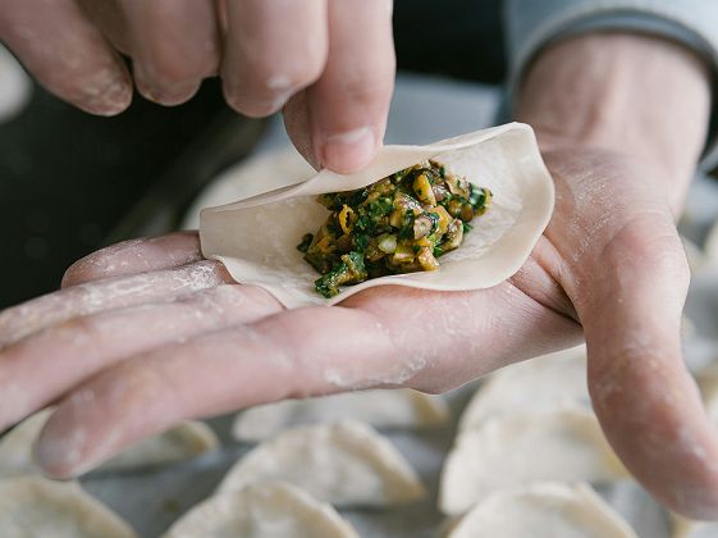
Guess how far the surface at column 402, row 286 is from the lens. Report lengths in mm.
About 281mm from the camera.

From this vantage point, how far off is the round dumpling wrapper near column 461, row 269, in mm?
It's roughly 292mm from the lens.

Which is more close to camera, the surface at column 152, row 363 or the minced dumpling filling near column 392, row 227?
The surface at column 152, row 363, by the look of it.

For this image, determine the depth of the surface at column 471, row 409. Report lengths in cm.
38.0cm from the camera.

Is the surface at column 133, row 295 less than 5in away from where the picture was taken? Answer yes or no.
no

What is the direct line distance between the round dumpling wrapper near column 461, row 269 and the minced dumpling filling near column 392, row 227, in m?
About 0.019m, straight-line.

